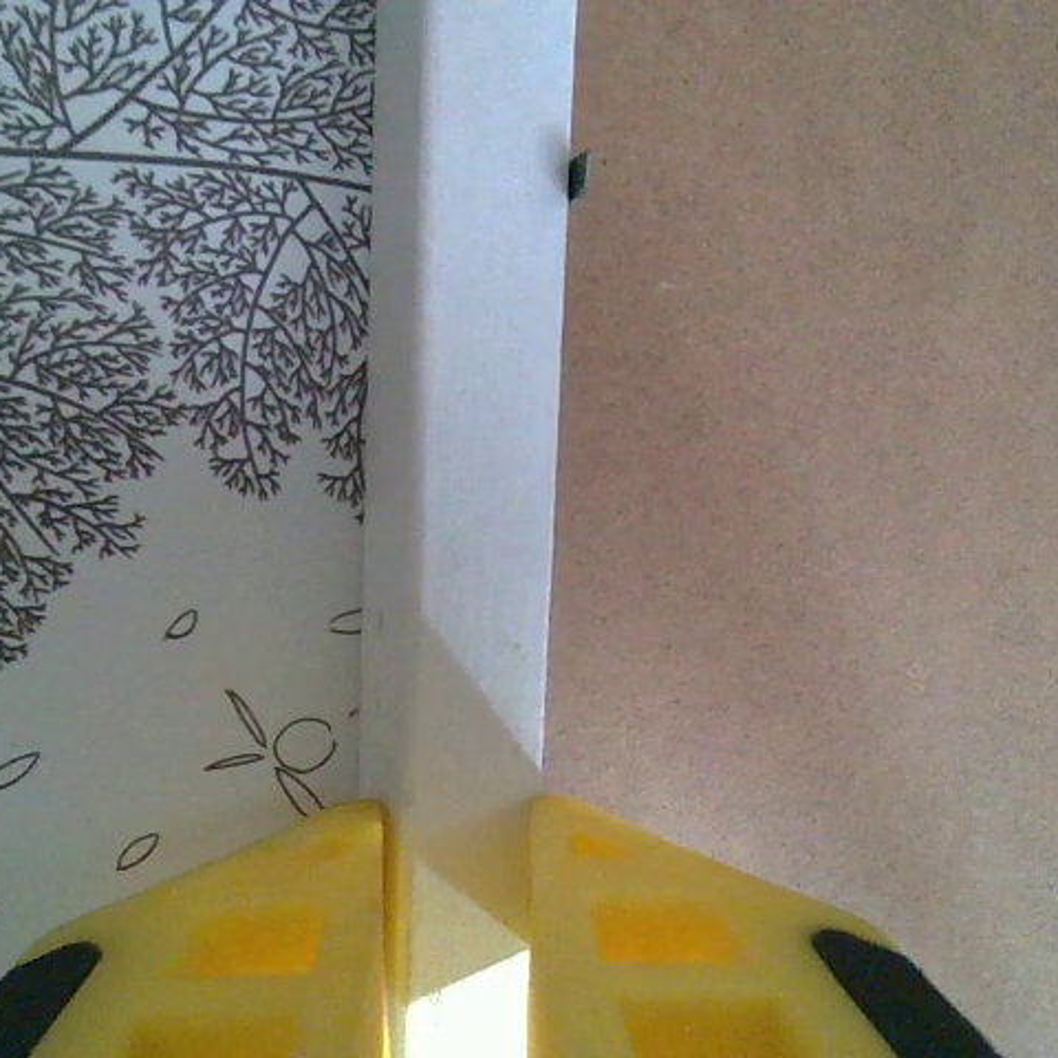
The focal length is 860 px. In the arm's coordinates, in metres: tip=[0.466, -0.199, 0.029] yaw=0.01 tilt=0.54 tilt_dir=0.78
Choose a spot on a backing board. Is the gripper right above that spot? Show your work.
Backing board: at (849, 554)
Where the gripper would land: (454, 844)
Error right in the picture ≈ 0.061 m
Error up in the picture ≈ 0.027 m
Picture right, in the arm's axes = (cos(yaw), sin(yaw)) = (cos(0.01), sin(0.01)) = (1.000, 0.010)
Picture up, in the arm's axes = (-sin(yaw), cos(yaw)) = (-0.010, 1.000)
Move = error right × picture right + error up × picture up = 0.061 × (1.000, 0.010) + 0.027 × (-0.010, 1.000) = (0.061, 0.028) m
Target = tip + move = (0.466, -0.199) + (0.061, 0.028) = (0.527, -0.171) m
Length of the move = √(0.061² + 0.028²) = 0.067 m
Lined up (within 0.02 m)? 0.067 ≥ 0.02, so no
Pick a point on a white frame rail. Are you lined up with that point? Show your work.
White frame rail: at (463, 441)
Where the gripper would land: (454, 844)
Error right in the picture ≈ -0.002 m
Error up in the picture ≈ 0.043 m
Picture right, in the arm's axes = (cos(yaw), sin(yaw)) = (cos(0.01), sin(0.01)) = (1.000, 0.010)
Picture up, in the arm's axes = (-sin(yaw), cos(yaw)) = (-0.010, 1.000)
Move = error right × picture right + error up × picture up = -0.002 × (1.000, 0.010) + 0.043 × (-0.010, 1.000) = (-0.002, 0.043) m
Target = tip + move = (0.466, -0.199) + (-0.002, 0.043) = (0.464, -0.156) m
Length of the move = √((-0.002)² + 0.043²) = 0.043 m
Lined up (within 0.02 m)? 0.043 ≥ 0.02, so no
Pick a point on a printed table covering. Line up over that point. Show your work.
Printed table covering: at (14, 441)
Where the gripper would land: (454, 844)
Error right in the picture ≈ -0.042 m
Error up in the picture ≈ 0.044 m
Picture right, in the arm's axes = (cos(yaw), sin(yaw)) = (cos(0.01), sin(0.01)) = (1.000, 0.010)
Picture up, in the arm's axes = (-sin(yaw), cos(yaw)) = (-0.010, 1.000)
Move = error right × picture right + error up × picture up = -0.042 × (1.000, 0.010) + 0.044 × (-0.010, 1.000) = (-0.042, 0.044) m
Target = tip + move = (0.466, -0.199) + (-0.042, 0.044) = (0.424, -0.155) m
Length of the move = √((-0.042)² + 0.044²) = 0.061 m
Already lined up (within 0.02 m)? 0.061 ≥ 0.02, so no
